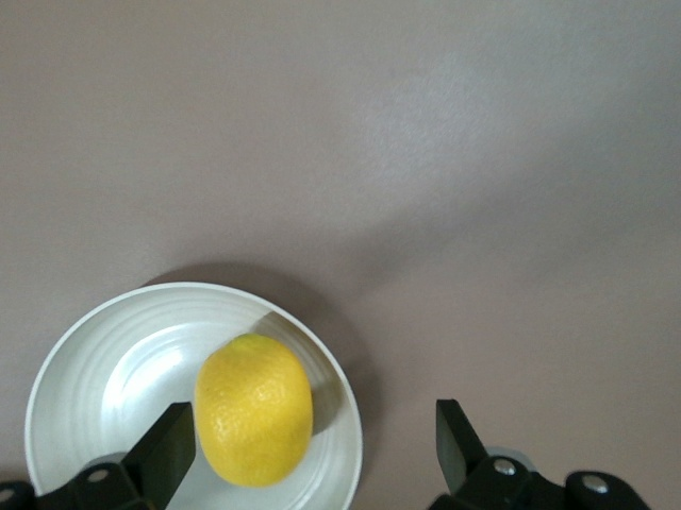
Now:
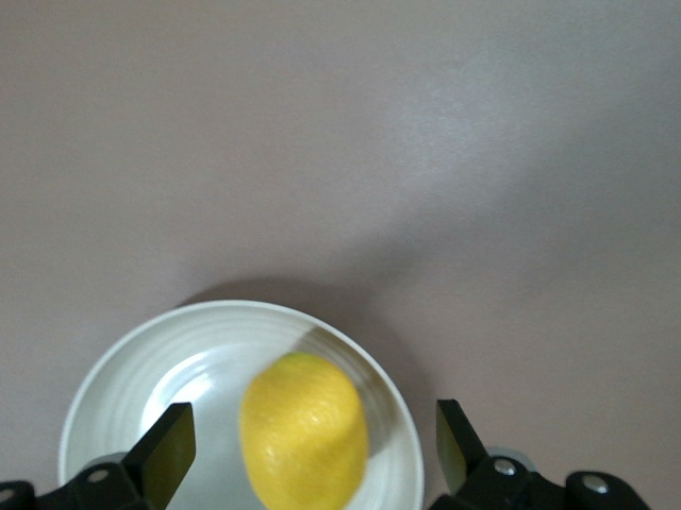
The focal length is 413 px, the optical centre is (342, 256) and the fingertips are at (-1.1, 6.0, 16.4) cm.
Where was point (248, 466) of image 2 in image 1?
[199, 434]
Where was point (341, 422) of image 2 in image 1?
[285, 399]
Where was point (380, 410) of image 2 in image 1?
[328, 391]
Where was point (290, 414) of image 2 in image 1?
[240, 390]
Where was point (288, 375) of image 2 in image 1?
[241, 354]
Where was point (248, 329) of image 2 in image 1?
[211, 310]
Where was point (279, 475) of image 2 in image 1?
[226, 443]
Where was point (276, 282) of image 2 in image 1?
[240, 267]
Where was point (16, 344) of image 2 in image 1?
out of view
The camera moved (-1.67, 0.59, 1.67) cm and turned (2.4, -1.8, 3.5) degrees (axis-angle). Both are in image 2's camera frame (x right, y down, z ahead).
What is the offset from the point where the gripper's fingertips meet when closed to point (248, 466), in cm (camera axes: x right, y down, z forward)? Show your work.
Same point in image 1: (199, 434)
Lens distortion: small
Corrected for the turn = (199, 434) rotated by (-2.4, 1.8, -3.5) degrees = (222, 461)
Parallax in x = 222 - 248 = -26 px
Pixels from centre = 222 - 342 = -120 px
Depth = (focal length * move right - pixels from centre * move ahead) / parallax = (413 * (-1.67) - (-120) * 1.67) / (-26) = (-689.71 - (-200.4)) / (-26) = -489.31 / (-26) = 18.8 cm
Right of the camera = (x - centre x) * depth / focal length = (248 - 342) * 18.8 / 413 = -4.3 cm
Down from the camera = (y - centre y) * depth / focal length = (466 - 256) * 18.8 / 413 = 9.6 cm
Offset = (right, down, depth) - fingertips = (-4.3, 9.6, 18.8) - (-1.1, 6.0, 16.4) = (-3.2, 3.6, 2.4) cm
Would the fingertips close on that exact spot? no
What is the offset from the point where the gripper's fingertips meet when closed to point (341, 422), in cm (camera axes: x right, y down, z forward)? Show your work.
Same point in image 1: (285, 399)
Lens distortion: small
Corrected for the turn = (285, 399) rotated by (-2.4, 1.8, -3.5) degrees = (307, 421)
Parallax in x = 307 - 341 = -34 px
Pixels from centre = 307 - 342 = -35 px
Depth = (focal length * move right - pixels from centre * move ahead) / parallax = (413 * (-1.67) - (-35) * 1.67) / (-34) = (-689.71 - (-58.45)) / (-34) = -631.26 / (-34) = 18.6 cm
Right of the camera = (x - centre x) * depth / focal length = (341 - 342) * 18.6 / 413 = 0.0 cm
Down from the camera = (y - centre y) * depth / focal length = (422 - 256) * 18.6 / 413 = 7.5 cm
Offset = (right, down, depth) - fingertips = (0.0, 7.5, 18.6) - (-1.1, 6.0, 16.4) = (1.1, 1.5, 2.2) cm
Would the fingertips close on that exact spot? no
